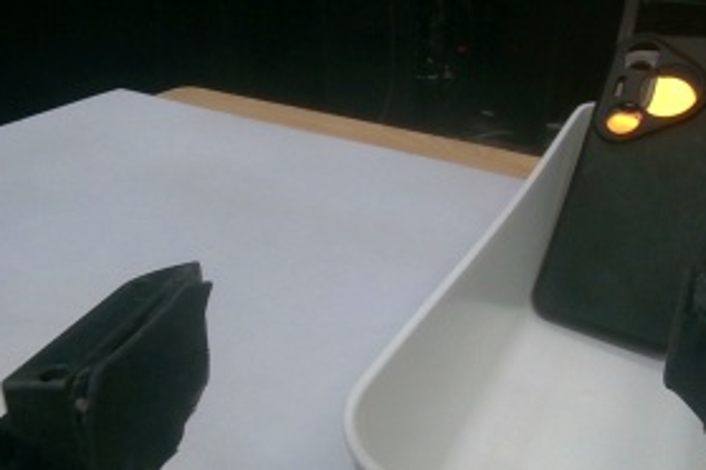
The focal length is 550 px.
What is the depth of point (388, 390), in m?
0.149
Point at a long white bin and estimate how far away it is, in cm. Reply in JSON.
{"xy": [416, 395], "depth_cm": 17.2}
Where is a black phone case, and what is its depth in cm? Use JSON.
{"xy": [651, 180], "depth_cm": 28.0}
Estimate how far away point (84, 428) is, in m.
0.063
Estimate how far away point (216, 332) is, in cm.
29.8
